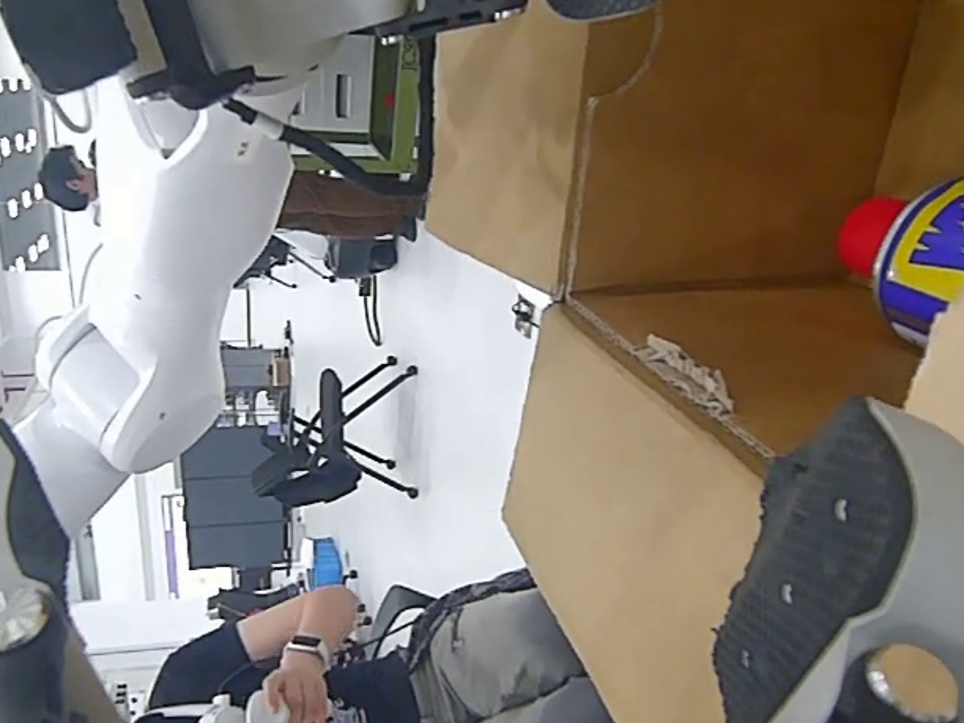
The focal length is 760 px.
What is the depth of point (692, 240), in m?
0.34
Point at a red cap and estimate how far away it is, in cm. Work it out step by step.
Pixel: (871, 221)
Endpoints: (848, 268), (882, 197)
Size in pixels = sqrt((882 - 848)**2 + (268 - 197)**2) = 79 px
True size ~ 3.1 cm
Depth = focal length * true size / size in pixels = 760 * 3.1 / 79 = 29.8 cm
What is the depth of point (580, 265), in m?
0.33
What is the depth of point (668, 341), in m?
0.28
